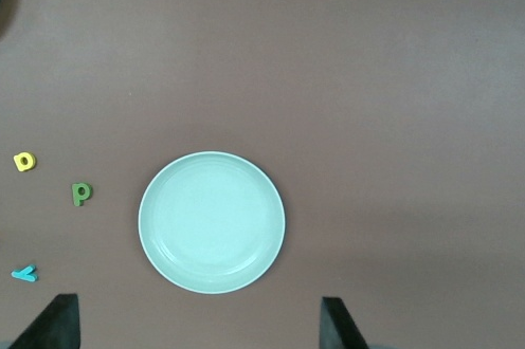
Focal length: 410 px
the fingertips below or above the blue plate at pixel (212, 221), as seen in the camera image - below
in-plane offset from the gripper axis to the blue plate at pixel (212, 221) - left 1 centimetre / down 8 centimetres
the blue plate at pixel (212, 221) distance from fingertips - 41 centimetres
